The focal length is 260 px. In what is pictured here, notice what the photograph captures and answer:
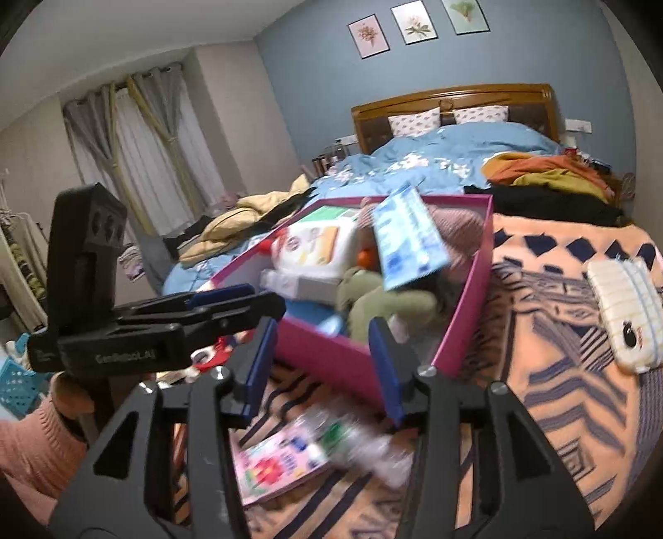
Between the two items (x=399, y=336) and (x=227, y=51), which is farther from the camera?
(x=227, y=51)

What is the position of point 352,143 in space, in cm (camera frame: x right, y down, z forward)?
(30.4, -114.8, 232.8)

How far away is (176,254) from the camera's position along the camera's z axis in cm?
198.3

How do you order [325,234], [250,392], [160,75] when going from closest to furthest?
[250,392] < [325,234] < [160,75]

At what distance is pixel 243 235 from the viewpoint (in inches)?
39.65

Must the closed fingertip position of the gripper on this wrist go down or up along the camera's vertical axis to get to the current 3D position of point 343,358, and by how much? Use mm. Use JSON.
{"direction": "down", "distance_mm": 32}

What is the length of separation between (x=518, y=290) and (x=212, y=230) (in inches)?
42.62

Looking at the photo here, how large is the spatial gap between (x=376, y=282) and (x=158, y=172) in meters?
2.615

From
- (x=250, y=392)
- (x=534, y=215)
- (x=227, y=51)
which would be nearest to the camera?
(x=250, y=392)

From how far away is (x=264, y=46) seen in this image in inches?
83.90

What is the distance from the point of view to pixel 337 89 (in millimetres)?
2060

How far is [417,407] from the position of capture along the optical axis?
0.211 feet

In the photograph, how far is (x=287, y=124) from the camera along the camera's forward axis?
2.665 m

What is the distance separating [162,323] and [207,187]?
273.3 cm

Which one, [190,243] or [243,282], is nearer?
[243,282]

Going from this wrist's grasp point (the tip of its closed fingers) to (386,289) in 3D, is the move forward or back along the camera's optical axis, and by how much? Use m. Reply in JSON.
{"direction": "forward", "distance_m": 0.074}

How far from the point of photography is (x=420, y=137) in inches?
58.95

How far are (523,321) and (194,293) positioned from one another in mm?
326

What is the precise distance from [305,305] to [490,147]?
140.0 cm

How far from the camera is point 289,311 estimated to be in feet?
0.890

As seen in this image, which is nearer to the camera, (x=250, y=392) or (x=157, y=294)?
(x=250, y=392)

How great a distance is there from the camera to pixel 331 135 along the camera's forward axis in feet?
7.963

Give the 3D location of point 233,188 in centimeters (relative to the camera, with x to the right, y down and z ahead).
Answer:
(-93.8, -75.6, 254.8)

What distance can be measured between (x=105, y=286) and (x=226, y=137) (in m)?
2.502

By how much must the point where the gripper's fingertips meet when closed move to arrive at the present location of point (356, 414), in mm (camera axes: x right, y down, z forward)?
(27, 84, 41)

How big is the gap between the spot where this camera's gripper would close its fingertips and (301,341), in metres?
0.079

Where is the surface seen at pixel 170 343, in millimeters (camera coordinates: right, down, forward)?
(-63, 35, 89)
